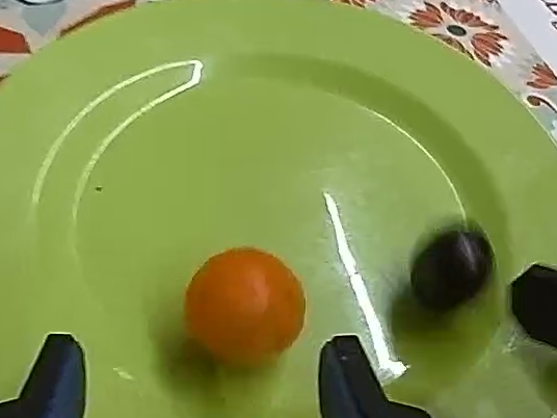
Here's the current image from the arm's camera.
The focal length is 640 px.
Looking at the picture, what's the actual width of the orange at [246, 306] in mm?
I'd estimate 30 millimetres.
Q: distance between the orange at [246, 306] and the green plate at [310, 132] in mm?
My estimate is 97 millimetres.
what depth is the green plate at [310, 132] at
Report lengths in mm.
Somewhere near 234 millimetres.
